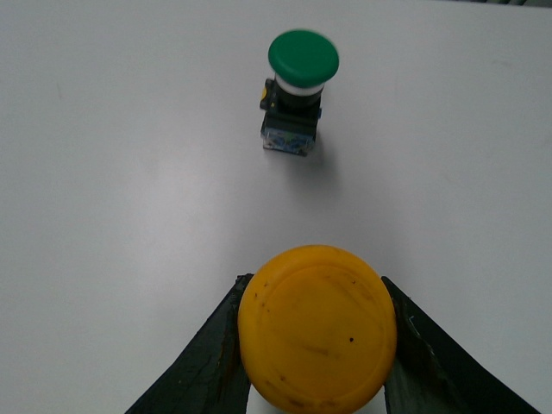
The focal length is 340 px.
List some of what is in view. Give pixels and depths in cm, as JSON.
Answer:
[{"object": "green button", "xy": [297, 98], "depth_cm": 18.4}, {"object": "yellow button", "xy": [318, 326], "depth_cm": 7.4}]

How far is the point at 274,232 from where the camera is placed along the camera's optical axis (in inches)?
8.40

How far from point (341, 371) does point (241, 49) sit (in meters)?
0.255

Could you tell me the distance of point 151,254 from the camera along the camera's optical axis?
20.1cm

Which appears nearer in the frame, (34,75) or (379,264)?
(379,264)

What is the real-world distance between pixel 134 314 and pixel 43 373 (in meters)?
0.051

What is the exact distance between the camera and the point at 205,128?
236mm

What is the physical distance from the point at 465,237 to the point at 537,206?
66 millimetres

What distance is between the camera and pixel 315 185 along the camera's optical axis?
22.8 cm

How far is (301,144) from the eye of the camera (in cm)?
22.3

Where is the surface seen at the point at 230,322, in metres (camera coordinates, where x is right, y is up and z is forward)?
(-0.010, -0.025, 0.076)

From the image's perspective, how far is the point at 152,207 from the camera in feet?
0.694

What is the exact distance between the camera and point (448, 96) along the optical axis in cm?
27.0

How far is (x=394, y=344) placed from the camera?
0.254 feet

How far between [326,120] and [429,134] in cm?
7.8

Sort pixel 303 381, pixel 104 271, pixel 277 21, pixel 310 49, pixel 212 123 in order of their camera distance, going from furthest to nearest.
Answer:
pixel 277 21 > pixel 212 123 > pixel 104 271 > pixel 310 49 > pixel 303 381

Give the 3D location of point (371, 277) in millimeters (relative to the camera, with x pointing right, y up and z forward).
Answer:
(23, -16, 81)

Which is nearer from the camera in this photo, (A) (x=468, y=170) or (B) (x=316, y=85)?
(B) (x=316, y=85)
